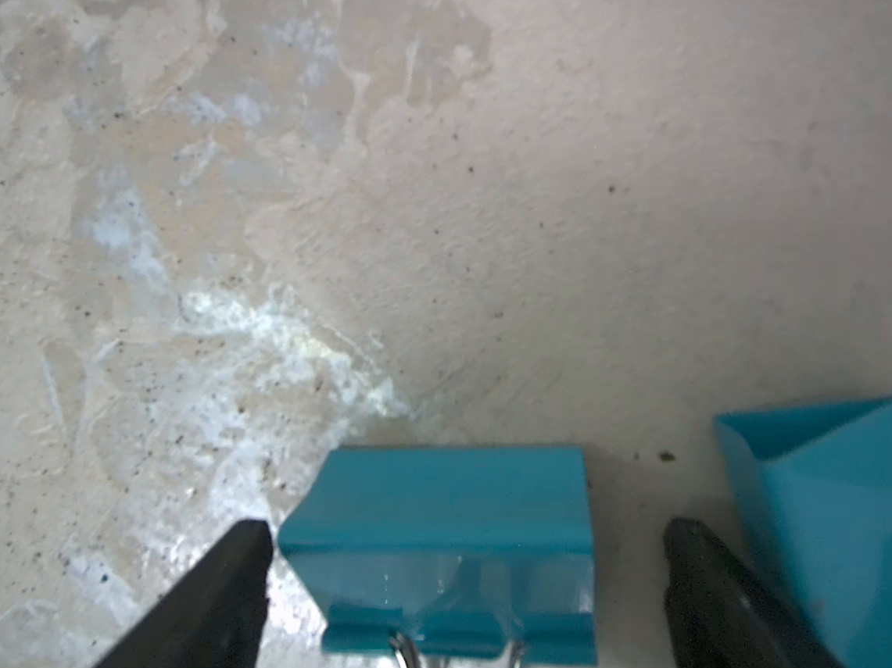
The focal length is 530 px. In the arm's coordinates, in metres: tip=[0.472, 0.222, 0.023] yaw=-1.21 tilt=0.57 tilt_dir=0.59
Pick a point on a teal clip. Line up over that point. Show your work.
Teal clip: at (446, 505)
Spot straight below the gripper: (469, 558)
Error right in the picture ≈ -0.002 m
Error up in the picture ≈ 0.011 m
Picture right, in the arm's axes = (cos(yaw), sin(yaw)) = (cos(-1.21), sin(-1.21)) = (0.353, -0.936)
Picture up, in the arm's axes = (-sin(yaw), cos(yaw)) = (0.936, 0.353)
Move = error right × picture right + error up × picture up = -0.002 × (0.353, -0.936) + 0.011 × (0.936, 0.353) = (0.010, 0.006) m
Target = tip + move = (0.472, 0.222) + (0.010, 0.006) = (0.482, 0.228) m
Length of the move = √(0.010² + 0.006²) = 0.012 m
Lined up already (within 0.02 m)? 0.012 < 0.02, so yes
